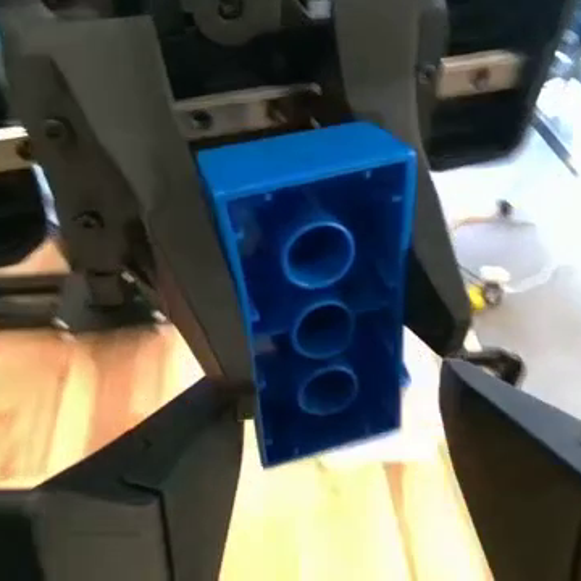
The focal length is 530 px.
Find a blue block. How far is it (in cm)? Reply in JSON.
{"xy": [312, 188], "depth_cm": 9.3}
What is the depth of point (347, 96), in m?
0.112
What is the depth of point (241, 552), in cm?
43.4
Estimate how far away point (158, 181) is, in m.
0.102
